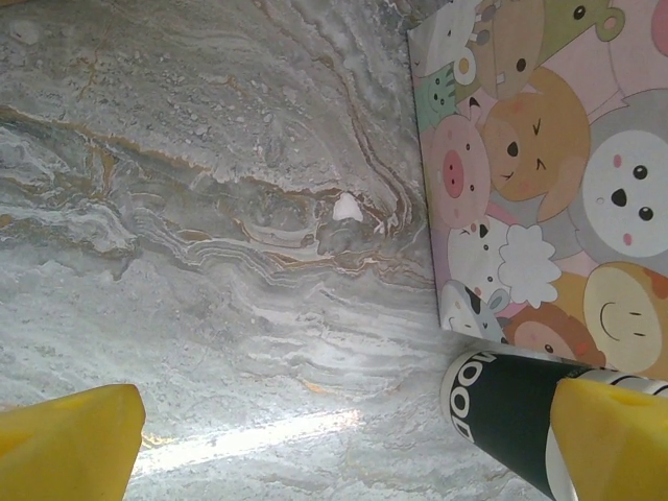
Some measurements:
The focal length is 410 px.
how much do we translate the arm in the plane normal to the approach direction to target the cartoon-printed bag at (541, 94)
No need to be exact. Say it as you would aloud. Right nine centimetres, up six centimetres.
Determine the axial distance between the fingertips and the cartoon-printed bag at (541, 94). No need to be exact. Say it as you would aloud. Thirteen centimetres.
